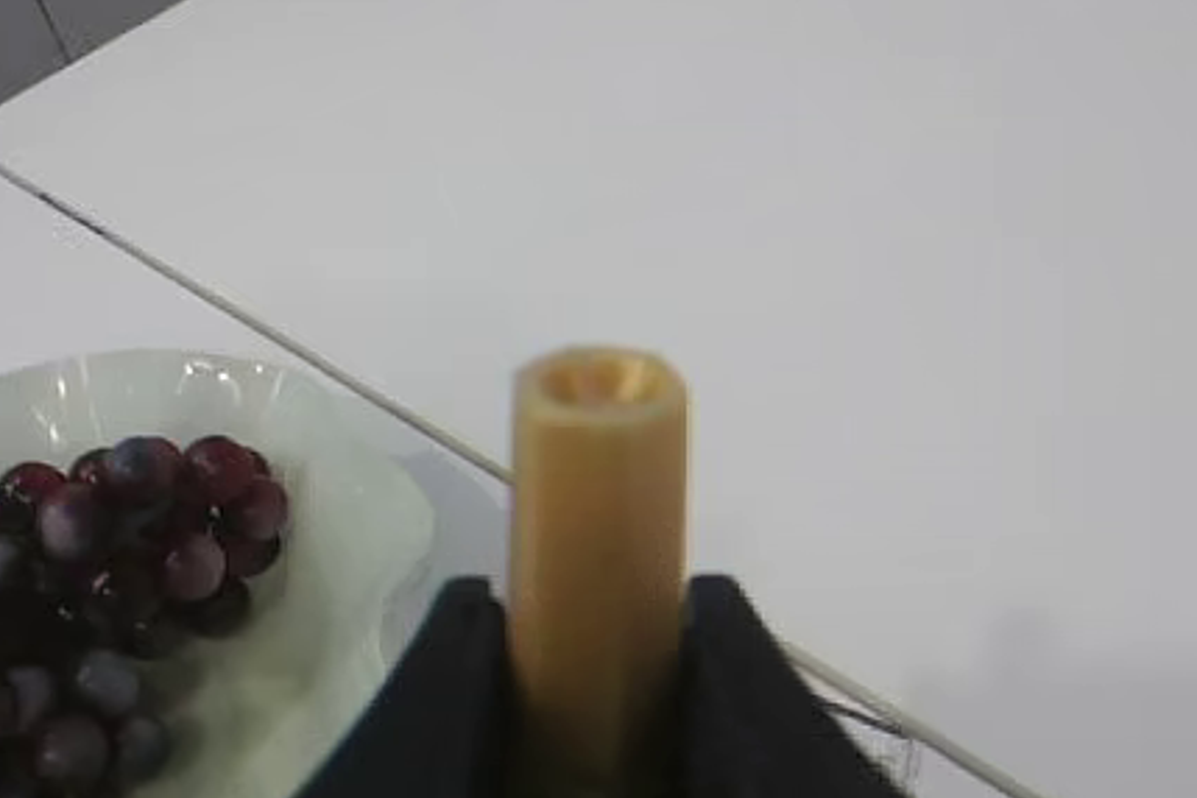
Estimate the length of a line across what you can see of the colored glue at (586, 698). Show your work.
Actual size: about 1.1 cm
Endpoints: (517, 698), (665, 698)
Apparent size = 665 - 517 = 148 px
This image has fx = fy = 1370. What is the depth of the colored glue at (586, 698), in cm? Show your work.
Depth = focal length * actual size / apparent size = 1370 * 1.1 / 148 = 10.2 cm
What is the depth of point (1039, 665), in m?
0.351
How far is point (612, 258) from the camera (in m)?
0.509
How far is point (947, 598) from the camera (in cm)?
37.1
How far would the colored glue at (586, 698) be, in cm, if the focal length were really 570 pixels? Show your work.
Depth = focal length * actual size / apparent size = 570 * 1.1 / 148 = 4.2 cm
